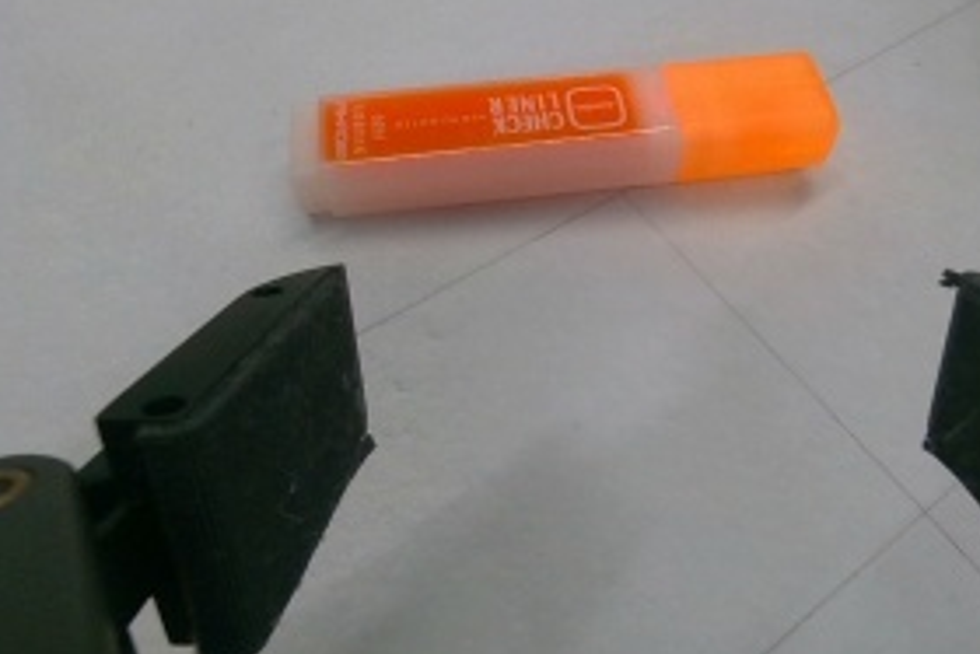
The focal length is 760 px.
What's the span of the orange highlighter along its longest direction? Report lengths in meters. ~0.113 metres
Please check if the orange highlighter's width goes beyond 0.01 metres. Yes
